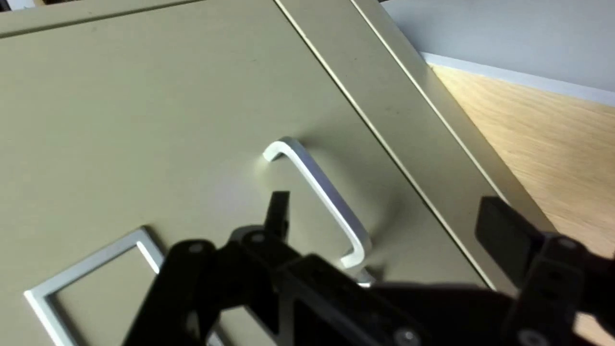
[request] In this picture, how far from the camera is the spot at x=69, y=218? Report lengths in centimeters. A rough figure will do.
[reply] Approx. 18 cm
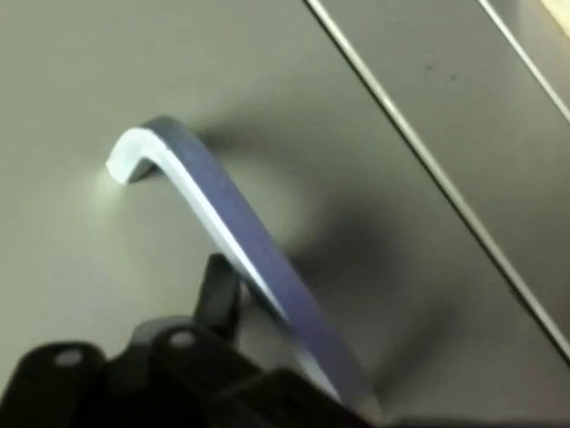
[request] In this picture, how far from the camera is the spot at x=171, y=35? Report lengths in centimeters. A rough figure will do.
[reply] Approx. 20 cm
